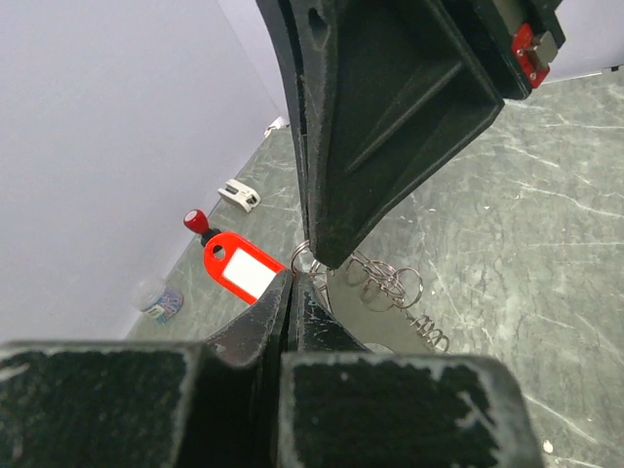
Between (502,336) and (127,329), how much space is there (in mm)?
562

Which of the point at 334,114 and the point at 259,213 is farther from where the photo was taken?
the point at 259,213

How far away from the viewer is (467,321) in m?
0.38

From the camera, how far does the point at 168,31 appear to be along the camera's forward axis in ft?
2.19

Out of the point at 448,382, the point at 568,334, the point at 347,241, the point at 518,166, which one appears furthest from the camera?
the point at 518,166

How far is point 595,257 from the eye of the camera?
36.9cm

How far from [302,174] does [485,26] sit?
0.07 m

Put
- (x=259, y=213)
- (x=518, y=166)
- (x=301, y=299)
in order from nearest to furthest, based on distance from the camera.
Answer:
(x=301, y=299), (x=518, y=166), (x=259, y=213)

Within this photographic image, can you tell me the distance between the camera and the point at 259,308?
0.10 metres

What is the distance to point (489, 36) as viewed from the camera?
102 mm

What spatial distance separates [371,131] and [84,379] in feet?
0.35

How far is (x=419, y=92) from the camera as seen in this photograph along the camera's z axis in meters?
0.12

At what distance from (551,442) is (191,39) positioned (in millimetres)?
787

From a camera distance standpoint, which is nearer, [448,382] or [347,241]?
[448,382]

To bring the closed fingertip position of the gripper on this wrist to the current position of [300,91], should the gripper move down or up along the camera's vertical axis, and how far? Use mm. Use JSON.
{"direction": "up", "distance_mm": 65}

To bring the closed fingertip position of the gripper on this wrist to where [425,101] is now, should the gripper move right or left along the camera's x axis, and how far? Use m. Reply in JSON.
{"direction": "right", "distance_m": 0.034}

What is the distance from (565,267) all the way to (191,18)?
726mm

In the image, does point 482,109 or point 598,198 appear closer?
point 482,109

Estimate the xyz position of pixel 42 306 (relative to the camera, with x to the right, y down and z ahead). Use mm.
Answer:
(-379, 99, 533)

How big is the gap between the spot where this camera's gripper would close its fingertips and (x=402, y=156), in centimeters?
5.8

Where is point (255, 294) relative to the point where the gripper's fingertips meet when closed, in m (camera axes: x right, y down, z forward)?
(-0.024, 0.005, 0.007)

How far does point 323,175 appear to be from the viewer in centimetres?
12.3

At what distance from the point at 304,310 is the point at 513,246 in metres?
0.39

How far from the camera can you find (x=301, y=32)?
0.343 feet

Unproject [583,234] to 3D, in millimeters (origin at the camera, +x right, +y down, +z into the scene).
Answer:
(281, -2, 390)

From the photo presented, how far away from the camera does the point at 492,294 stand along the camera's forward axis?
1.283 ft

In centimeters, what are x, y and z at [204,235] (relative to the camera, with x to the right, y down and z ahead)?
(-17.9, -0.2, 63.9)
